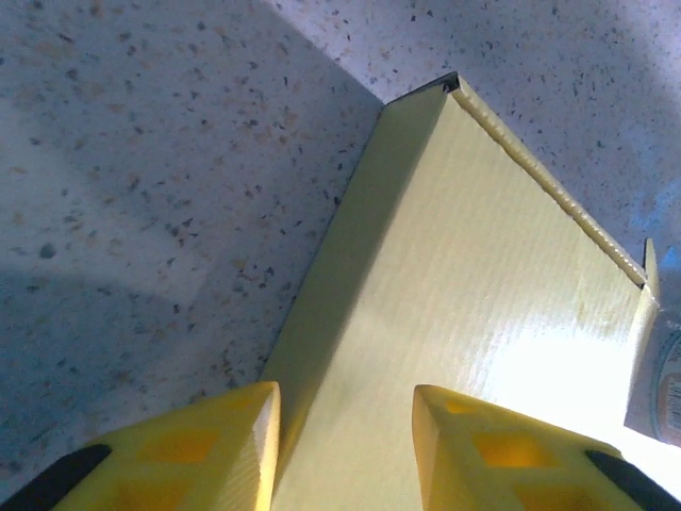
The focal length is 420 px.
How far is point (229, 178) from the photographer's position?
113mm

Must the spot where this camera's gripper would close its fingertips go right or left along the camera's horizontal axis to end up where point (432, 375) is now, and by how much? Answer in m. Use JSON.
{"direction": "right", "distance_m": 0.024}

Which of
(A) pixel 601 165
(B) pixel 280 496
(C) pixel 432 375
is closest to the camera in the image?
(B) pixel 280 496

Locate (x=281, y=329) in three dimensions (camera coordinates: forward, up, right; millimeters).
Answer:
(123, -22, -18)

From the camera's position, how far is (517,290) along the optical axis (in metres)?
0.128

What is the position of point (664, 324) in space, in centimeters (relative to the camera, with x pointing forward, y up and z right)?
(25.7, -4.3, 20.3)

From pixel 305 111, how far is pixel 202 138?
32mm

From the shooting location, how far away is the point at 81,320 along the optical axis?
9.7 cm

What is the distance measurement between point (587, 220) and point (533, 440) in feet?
0.339

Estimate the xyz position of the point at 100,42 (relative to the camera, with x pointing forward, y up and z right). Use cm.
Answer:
(9.6, 5.0, -5.6)

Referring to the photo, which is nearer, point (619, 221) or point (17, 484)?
point (17, 484)

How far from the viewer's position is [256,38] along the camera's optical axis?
11.5cm

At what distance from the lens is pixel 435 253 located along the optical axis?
0.361 feet

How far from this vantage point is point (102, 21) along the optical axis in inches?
3.77

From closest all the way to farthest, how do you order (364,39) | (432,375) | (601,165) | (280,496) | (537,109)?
(280,496)
(432,375)
(364,39)
(537,109)
(601,165)

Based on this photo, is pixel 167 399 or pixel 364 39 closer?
pixel 167 399

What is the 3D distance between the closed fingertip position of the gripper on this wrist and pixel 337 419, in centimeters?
0.6

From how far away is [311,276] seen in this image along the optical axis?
0.405ft

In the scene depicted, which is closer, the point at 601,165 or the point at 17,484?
the point at 17,484

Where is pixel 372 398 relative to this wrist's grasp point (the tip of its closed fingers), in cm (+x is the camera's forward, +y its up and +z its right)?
(0.9, -0.1, 0.7)

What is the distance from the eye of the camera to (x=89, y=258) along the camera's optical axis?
9.7 cm

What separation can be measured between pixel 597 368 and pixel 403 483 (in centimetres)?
9.6

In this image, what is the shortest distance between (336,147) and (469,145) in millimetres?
40

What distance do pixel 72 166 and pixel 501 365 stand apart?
5.03 inches

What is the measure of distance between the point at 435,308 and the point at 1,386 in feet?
0.338

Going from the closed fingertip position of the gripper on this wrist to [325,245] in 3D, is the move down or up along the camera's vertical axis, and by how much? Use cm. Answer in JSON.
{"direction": "up", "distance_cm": 3.7}

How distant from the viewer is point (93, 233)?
0.319 ft
